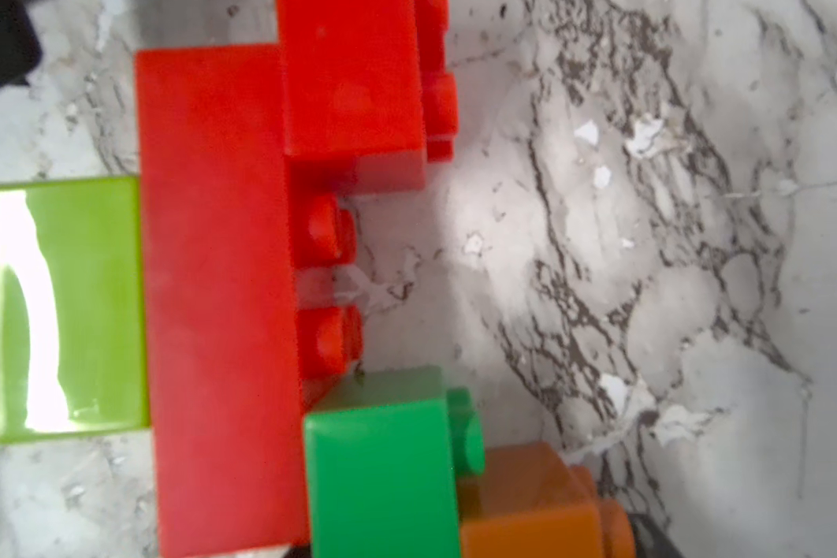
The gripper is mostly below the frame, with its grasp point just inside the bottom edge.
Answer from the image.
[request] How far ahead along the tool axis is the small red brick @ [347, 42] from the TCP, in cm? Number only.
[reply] 1.8
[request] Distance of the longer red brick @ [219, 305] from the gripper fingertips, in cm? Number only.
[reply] 6.0
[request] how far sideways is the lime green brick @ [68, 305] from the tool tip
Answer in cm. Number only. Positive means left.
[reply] 5.6
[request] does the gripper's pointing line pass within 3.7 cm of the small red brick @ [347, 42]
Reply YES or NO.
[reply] NO
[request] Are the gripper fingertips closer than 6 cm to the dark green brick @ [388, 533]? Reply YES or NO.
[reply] YES
